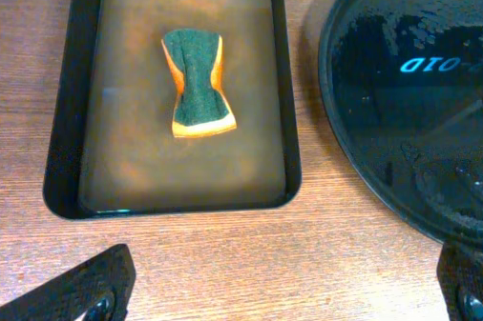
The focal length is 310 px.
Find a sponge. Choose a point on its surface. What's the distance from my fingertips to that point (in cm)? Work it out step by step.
Where the fingertips would meet: at (285, 259), depth: about 9.5 cm
Sponge: at (203, 116), depth: about 27.0 cm
Forward = object depth - fingertip depth = 27.0 - 9.5 = 17.5 cm
Right of the fingertips: about -7.3 cm
Down from the fingertips: about -6.3 cm
Total distance = sqrt(forward^2 + right^2 + down^2) = sqrt(17.5^2 + (-7.3)^2 + (-6.3)^2) = 20.0 cm
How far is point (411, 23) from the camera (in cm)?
36.1
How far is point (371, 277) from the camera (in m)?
0.27
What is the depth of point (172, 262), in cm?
25.4
